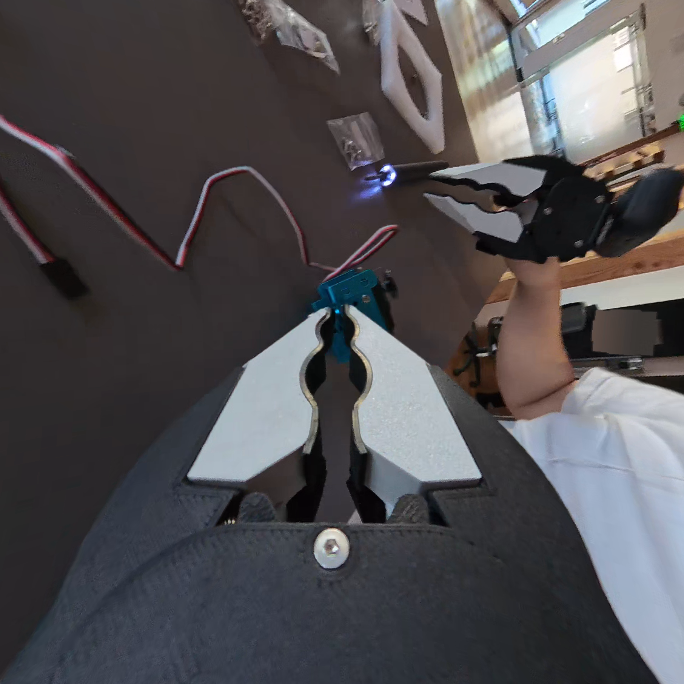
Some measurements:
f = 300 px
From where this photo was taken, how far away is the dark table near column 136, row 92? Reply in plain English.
The distance from the camera to the dark table near column 136, row 92 comes out to 0.139m.
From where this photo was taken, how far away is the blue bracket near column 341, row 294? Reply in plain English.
The distance from the camera to the blue bracket near column 341, row 294 comes out to 0.168m.
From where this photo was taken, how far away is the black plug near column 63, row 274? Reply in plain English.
The distance from the camera to the black plug near column 63, row 274 comes out to 0.113m.
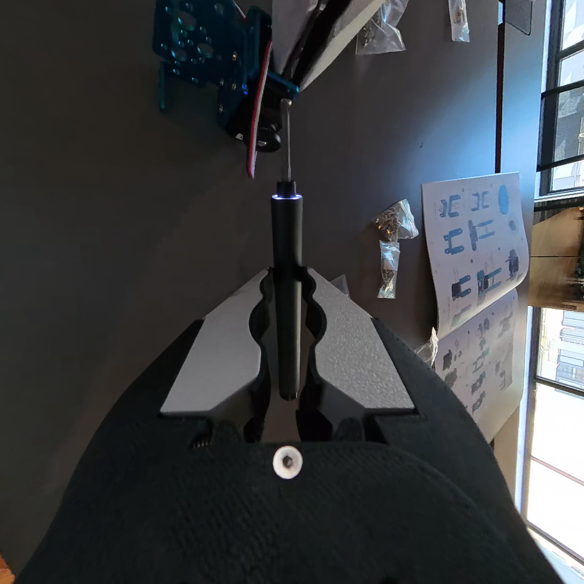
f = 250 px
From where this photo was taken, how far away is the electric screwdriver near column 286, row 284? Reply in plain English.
The distance from the camera to the electric screwdriver near column 286, row 284 comes out to 0.143m.
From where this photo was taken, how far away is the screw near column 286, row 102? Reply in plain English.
The distance from the camera to the screw near column 286, row 102 comes out to 0.117m.
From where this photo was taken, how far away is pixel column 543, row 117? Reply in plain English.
The distance from the camera to pixel column 543, row 117 comes out to 1.579m.
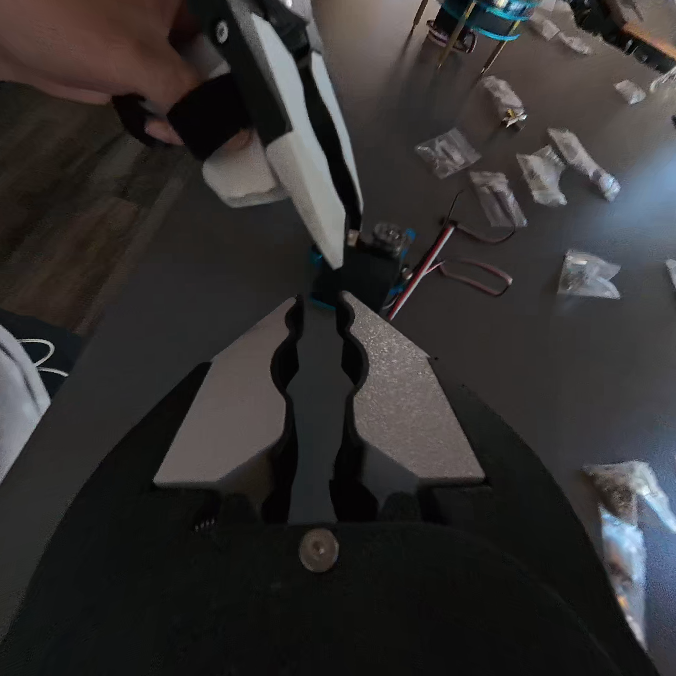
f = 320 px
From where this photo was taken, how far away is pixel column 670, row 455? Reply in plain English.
The distance from the camera to pixel column 670, row 455 comes out to 0.251m.
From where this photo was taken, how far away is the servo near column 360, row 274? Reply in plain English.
The distance from the camera to the servo near column 360, row 274 comes out to 0.171m.
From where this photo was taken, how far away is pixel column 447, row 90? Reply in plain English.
The distance from the camera to pixel column 447, row 90 comes out to 0.347m.
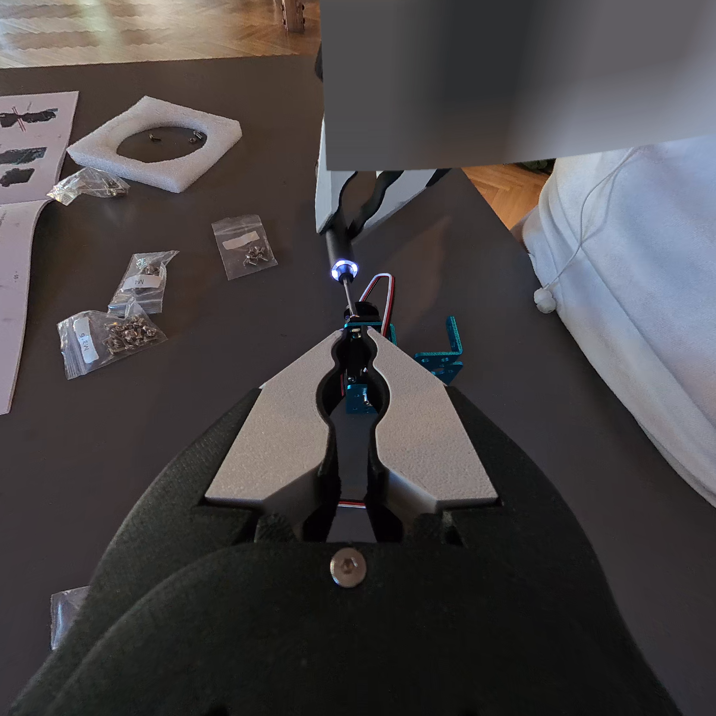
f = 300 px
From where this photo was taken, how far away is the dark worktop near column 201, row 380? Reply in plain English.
The distance from the camera to the dark worktop near column 201, row 380 comes out to 0.195m.
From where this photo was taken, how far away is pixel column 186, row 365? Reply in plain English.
The distance from the camera to pixel column 186, row 365 comes out to 0.199m.
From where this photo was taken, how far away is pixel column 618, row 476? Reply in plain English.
The distance from the camera to pixel column 618, row 476 comes out to 0.181m.
